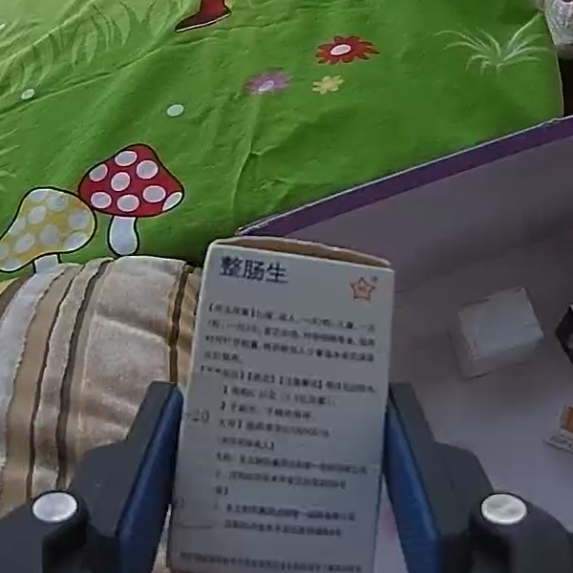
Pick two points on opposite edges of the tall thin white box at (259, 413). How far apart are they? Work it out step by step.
Actual size ≈ 3.8 cm
Opposite edges: (183, 407), (384, 424)
Size in pixels = sqrt((384 - 183)^2 + (424 - 407)^2) = 202 px
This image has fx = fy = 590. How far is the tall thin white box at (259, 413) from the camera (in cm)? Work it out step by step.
Depth = focal length * actual size / size in pixels = 590 * 3.8 / 202 = 11.1 cm
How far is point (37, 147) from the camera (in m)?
0.34
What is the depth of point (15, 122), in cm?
36.2
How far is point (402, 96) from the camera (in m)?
0.31
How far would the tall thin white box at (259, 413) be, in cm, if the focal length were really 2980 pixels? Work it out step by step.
Depth = focal length * actual size / size in pixels = 2980 * 3.8 / 202 = 56.1 cm
